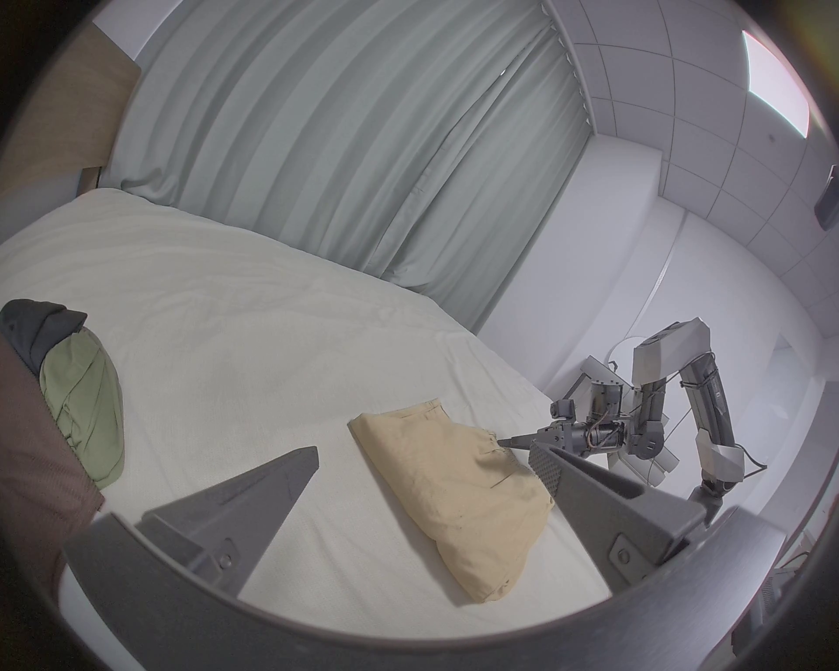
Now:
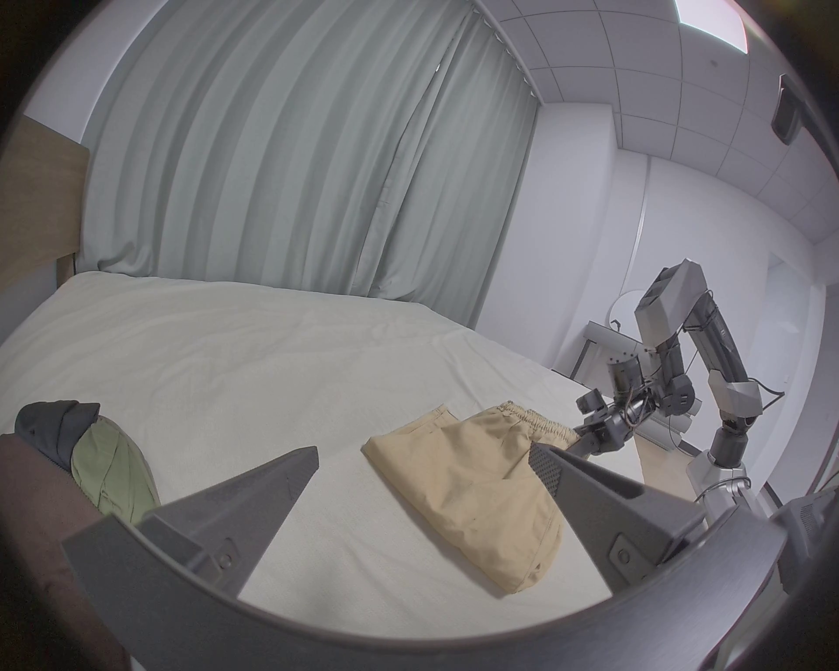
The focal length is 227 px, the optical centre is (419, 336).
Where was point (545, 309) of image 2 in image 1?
[549, 332]
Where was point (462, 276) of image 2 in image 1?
[477, 281]
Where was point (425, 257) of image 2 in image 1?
[445, 254]
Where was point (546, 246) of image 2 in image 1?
[566, 272]
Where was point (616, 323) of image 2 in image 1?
[614, 364]
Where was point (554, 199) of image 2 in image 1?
[584, 229]
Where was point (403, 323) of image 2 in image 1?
[410, 312]
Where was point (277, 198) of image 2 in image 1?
[315, 159]
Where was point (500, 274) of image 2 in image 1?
[514, 288]
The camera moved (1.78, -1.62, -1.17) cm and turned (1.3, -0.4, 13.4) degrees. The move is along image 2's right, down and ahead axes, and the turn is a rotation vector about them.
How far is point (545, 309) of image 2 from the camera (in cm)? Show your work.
Match in image 1: (549, 332)
Lens distortion: too large to triangulate
Depth by eye ≈ 190.9 cm
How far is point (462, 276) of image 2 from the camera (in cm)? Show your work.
Match in image 1: (477, 281)
Lens distortion: small
With the camera's turn undone = (477, 281) rotated by (-1.3, 0.4, -13.4) degrees = (465, 274)
Parallax in x = 465 − 462 = 3 px, too small to triangulate
Depth by eye ≈ 189.4 cm
